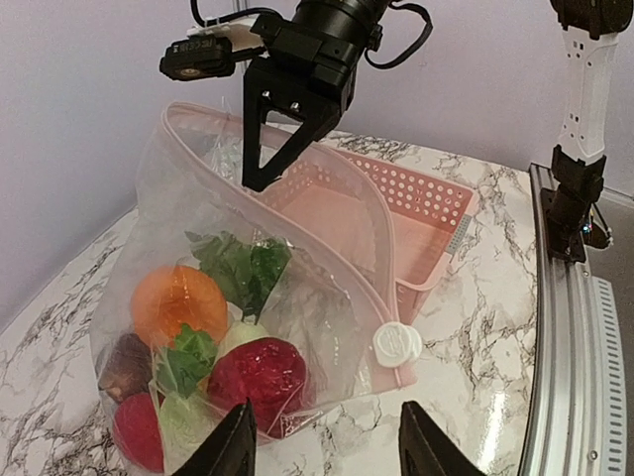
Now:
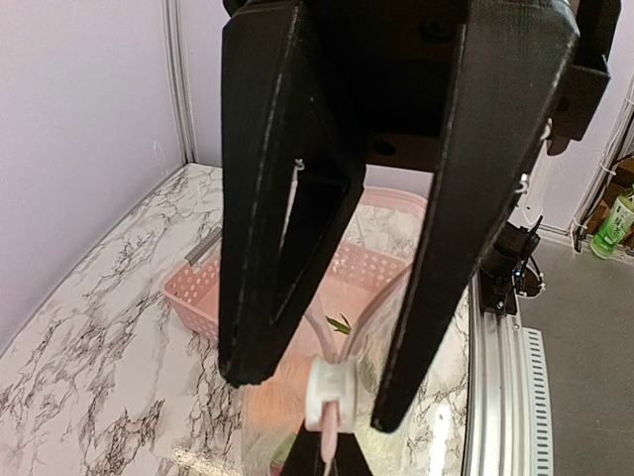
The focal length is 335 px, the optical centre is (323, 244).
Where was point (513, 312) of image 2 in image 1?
[582, 260]
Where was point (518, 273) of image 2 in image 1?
[586, 226]
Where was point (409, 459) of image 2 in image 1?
[472, 395]
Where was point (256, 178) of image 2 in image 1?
moved
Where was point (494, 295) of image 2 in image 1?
[562, 240]
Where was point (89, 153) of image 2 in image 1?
[159, 96]
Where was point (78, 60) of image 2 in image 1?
[152, 10]
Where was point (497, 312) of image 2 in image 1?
[566, 259]
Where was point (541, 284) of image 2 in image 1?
[609, 238]
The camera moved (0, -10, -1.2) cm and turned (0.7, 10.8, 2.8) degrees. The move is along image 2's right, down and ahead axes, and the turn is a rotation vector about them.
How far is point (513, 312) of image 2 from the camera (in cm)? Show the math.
In image 1: (582, 260)
Lens distortion: too large to triangulate
Depth by eye ≈ 49.3 cm
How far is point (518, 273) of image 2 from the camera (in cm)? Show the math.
In image 1: (586, 226)
Lens distortion: too large to triangulate
Depth by eye ≈ 55.5 cm
